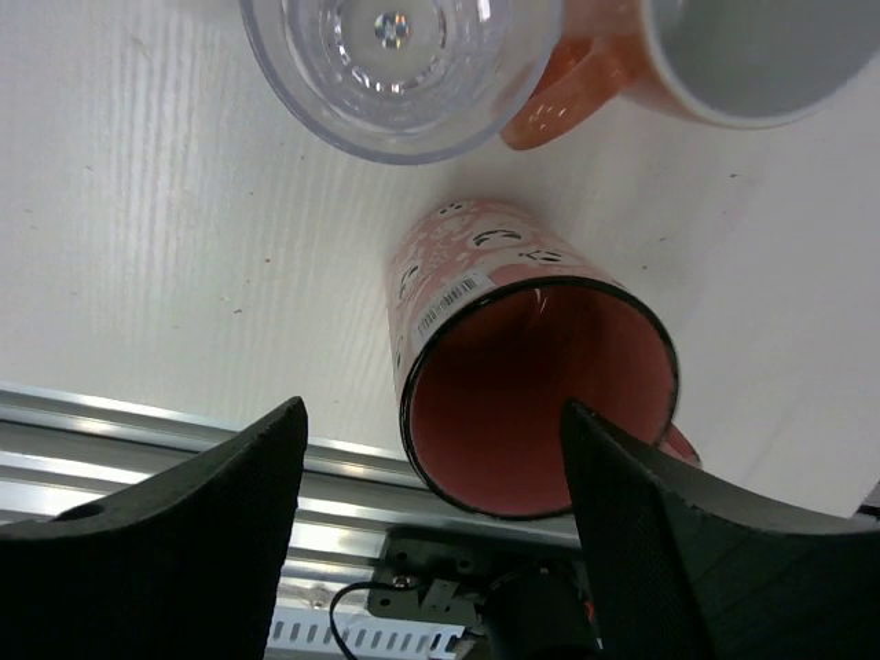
If the pink-red patterned cup seen at column 509, row 326 is tapped gently on its left side as the camera sees it, so it shifts a bit, are the salmon-pink handled mug seen at column 674, row 72 and the pink-red patterned cup seen at column 509, row 326 closer together or further apart afterwards? -> closer together
To line the salmon-pink handled mug seen at column 674, row 72 up horizontally with the pink-red patterned cup seen at column 509, row 326 in the image, which way should it slide, right or left? -> left
If a robot cleared objects in order of distance from the camera, nearest first, would the pink-red patterned cup seen at column 509, row 326 be cleared before the salmon-pink handled mug seen at column 674, row 72? -> no
